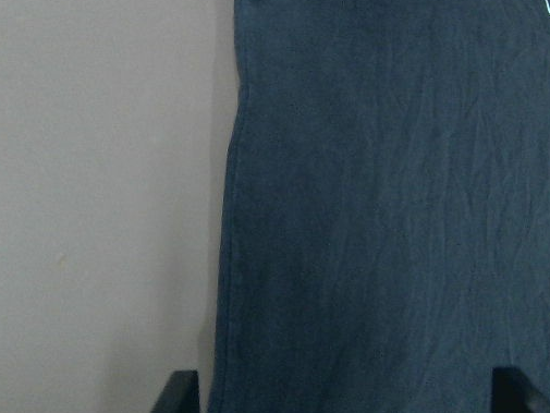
Depth-wise, of the spot at pixel (82, 354) and the spot at pixel (338, 286), the nearer is the spot at pixel (82, 354).
The distance from the camera to the spot at pixel (220, 10) is 261 millimeters.
The estimated distance from the spot at pixel (82, 354) to the spot at pixel (338, 286) is 128 millimeters.
